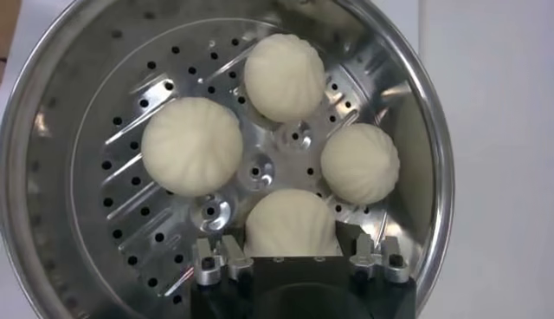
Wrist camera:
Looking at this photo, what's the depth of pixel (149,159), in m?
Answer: Pixel (149,159) sits 0.197 m from the camera.
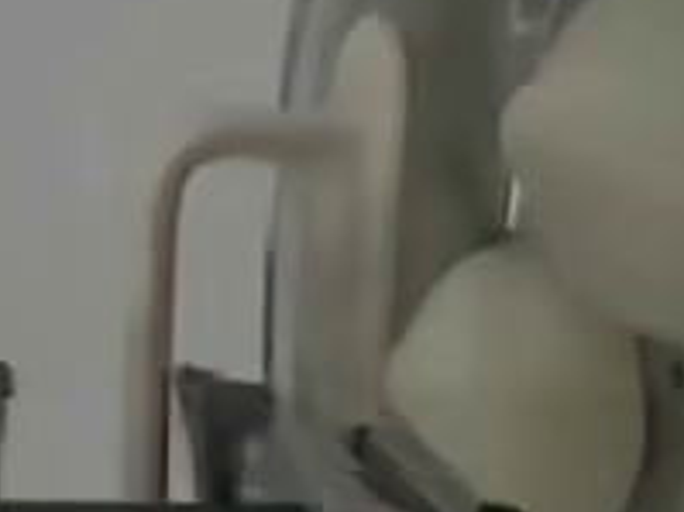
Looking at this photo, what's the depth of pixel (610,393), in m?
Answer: Pixel (610,393) sits 0.298 m from the camera.
